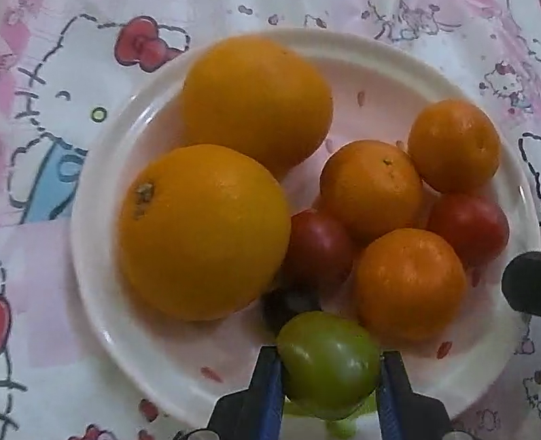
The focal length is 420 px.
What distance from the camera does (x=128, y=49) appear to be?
0.693 ft

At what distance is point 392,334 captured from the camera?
0.479ft

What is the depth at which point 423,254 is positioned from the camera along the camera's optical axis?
143 millimetres

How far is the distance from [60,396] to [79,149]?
10.7 centimetres

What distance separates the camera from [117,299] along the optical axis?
14.6cm

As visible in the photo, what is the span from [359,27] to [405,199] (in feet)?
0.42

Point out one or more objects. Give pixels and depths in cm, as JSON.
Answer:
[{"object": "green fruit", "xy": [329, 368], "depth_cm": 10.6}]

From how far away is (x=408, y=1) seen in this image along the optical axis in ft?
0.81

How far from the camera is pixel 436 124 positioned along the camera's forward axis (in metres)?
0.16

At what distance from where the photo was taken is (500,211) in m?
0.15

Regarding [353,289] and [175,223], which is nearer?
[175,223]

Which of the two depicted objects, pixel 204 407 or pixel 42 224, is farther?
pixel 42 224

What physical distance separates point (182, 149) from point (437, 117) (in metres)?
0.10

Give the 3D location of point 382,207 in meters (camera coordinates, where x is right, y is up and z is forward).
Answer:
(0.044, 0.005, 0.160)

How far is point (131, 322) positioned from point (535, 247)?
0.17 meters

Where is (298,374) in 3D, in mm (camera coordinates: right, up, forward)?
(7, -42, 108)

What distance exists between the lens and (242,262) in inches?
5.17
